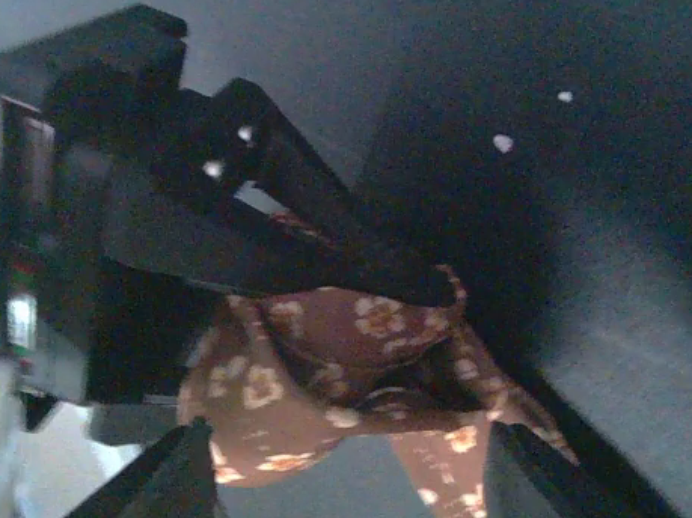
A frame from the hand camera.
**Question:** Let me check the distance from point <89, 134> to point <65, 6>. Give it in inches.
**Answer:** 10.7 in

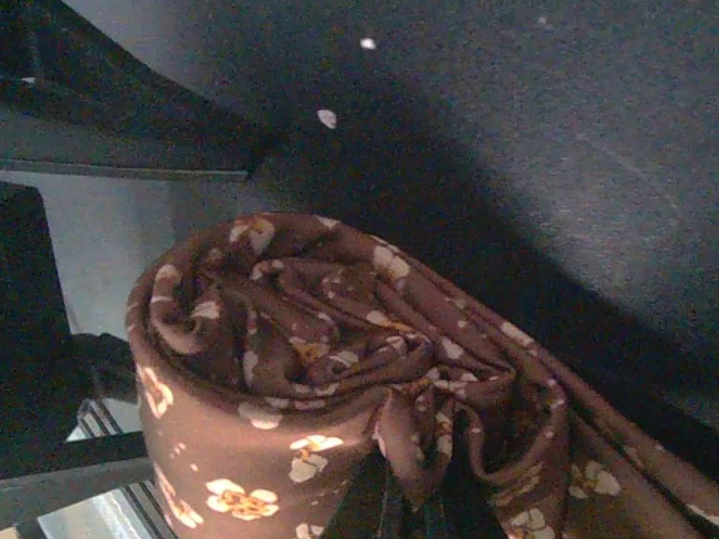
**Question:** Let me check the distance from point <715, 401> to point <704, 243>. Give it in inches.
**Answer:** 0.8 in

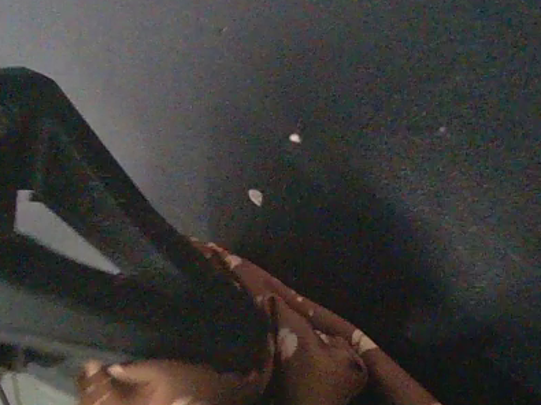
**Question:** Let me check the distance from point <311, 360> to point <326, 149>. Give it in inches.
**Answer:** 1.5 in

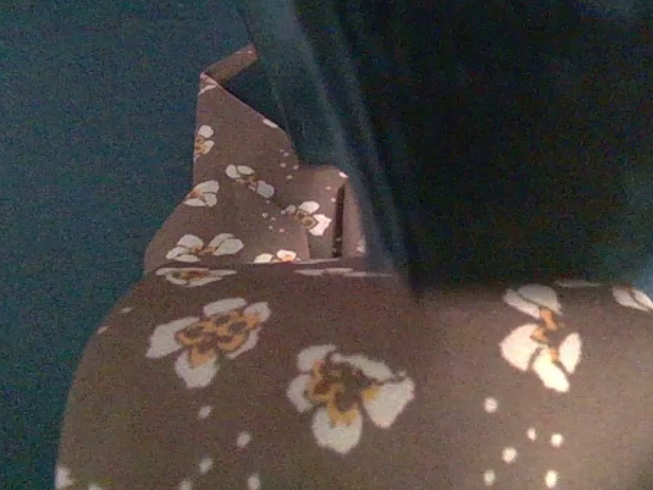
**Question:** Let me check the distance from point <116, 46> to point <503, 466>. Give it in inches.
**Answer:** 5.9 in

